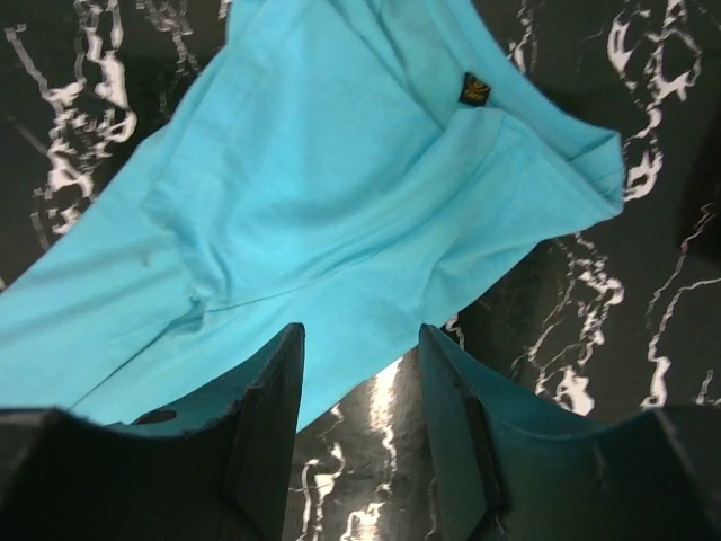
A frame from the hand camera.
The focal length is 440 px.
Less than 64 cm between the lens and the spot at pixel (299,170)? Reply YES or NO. YES
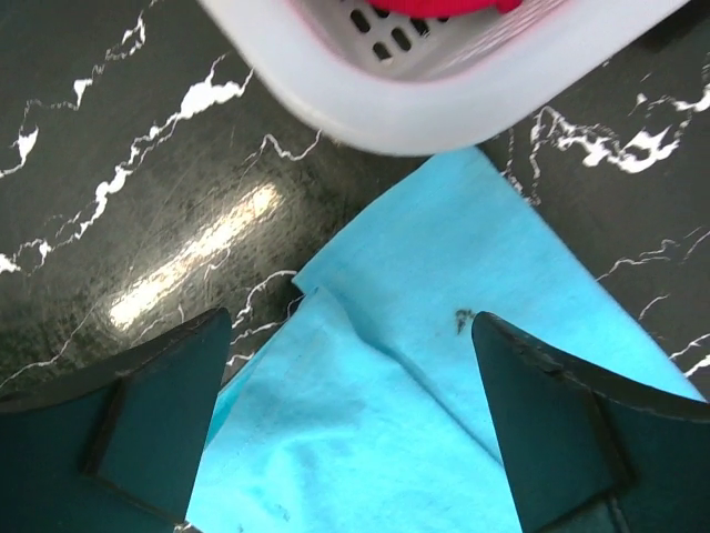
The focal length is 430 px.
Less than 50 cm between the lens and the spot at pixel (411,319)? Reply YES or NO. YES
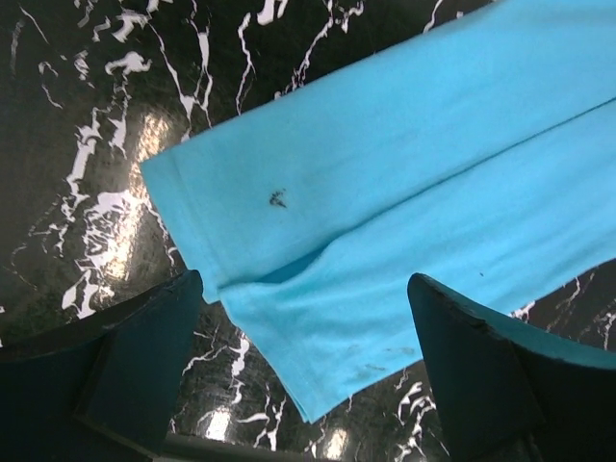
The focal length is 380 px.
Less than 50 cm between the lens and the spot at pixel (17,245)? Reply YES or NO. YES
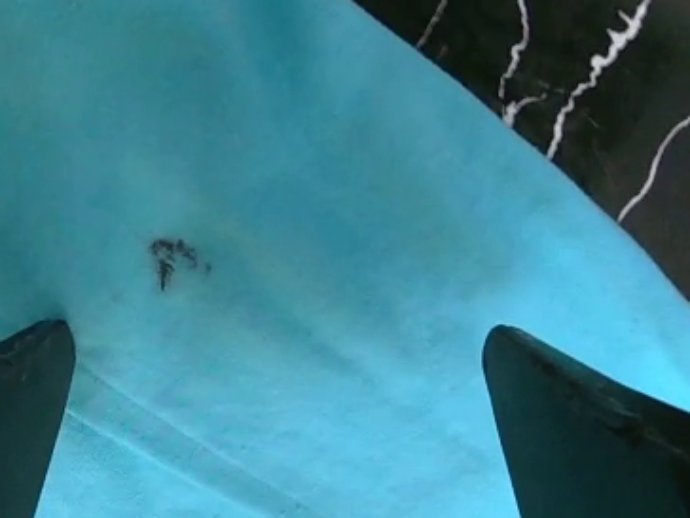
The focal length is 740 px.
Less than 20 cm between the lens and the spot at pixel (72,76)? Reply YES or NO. YES
